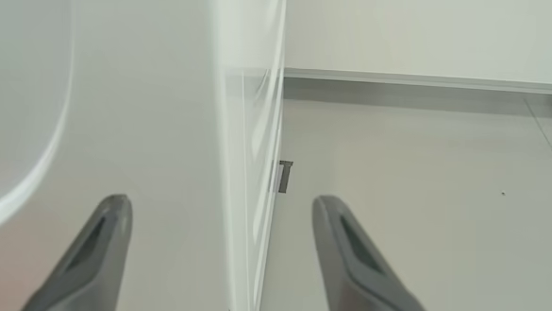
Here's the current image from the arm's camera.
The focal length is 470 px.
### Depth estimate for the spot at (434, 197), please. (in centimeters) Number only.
69.0

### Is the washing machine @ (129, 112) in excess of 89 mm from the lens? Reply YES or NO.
YES.

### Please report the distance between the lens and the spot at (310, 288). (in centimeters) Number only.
54.8

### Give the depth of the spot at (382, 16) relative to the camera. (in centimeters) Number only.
75.8

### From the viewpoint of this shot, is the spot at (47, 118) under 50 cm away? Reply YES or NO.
YES.

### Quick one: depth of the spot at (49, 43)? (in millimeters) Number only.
205

